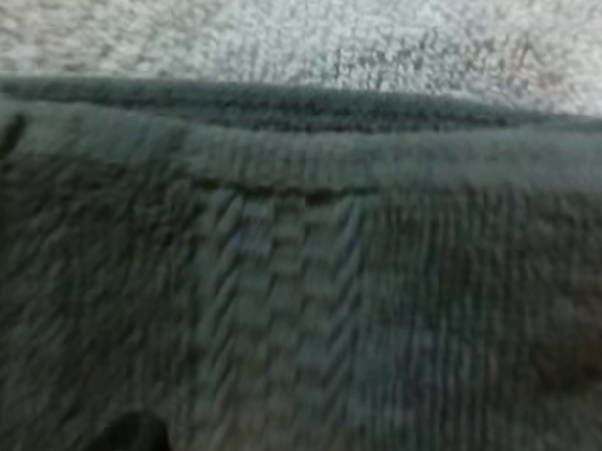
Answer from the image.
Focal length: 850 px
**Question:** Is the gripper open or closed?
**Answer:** It can't be told from this photo, as the gripper's jaws aren't clearly in view.

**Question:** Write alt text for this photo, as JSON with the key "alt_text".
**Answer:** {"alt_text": "Blurry close-up of dark grey-green ribbed fabric with a braided woven band, against a lighter fuzzy surface."}

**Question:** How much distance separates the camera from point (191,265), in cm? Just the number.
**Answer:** 12.8

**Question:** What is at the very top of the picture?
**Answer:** It is a light grey, fuzzy-textured surface that looks like carpet or towelling.

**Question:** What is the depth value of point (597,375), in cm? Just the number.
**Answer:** 12.0

